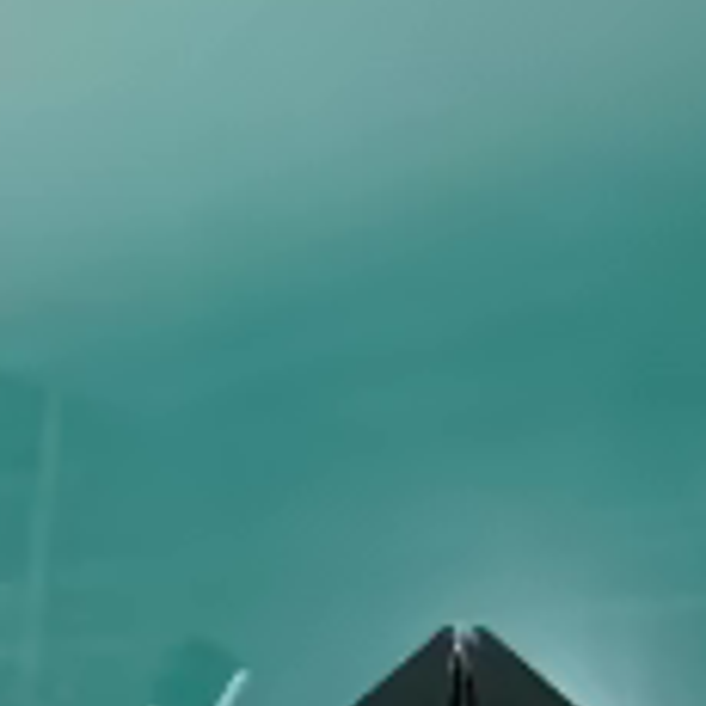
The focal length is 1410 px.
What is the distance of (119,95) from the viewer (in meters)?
0.568

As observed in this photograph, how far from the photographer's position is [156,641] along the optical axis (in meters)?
0.482

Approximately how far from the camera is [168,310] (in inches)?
20.67

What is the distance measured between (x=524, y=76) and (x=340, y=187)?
75 mm

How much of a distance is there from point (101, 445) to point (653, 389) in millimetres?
208

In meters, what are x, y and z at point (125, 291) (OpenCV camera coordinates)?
(-0.086, -0.023, 0.538)

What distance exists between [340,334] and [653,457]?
4.80 inches

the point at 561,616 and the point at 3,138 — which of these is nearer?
the point at 561,616

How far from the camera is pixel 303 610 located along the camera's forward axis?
45.9cm

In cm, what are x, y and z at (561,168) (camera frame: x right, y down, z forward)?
(6.9, -6.0, 46.7)

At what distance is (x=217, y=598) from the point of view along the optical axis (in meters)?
0.475

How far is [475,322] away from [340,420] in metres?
0.057

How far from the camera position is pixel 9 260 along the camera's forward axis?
57.0 centimetres

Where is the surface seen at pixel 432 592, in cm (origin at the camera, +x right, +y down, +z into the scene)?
(2.5, 7.5, 43.8)

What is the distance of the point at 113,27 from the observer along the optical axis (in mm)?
579

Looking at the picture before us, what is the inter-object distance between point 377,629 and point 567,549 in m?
0.068

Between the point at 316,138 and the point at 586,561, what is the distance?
0.631ft

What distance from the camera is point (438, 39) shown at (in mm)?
505

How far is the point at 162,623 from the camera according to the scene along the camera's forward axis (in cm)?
48.4

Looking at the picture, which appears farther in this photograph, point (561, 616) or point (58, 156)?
point (58, 156)
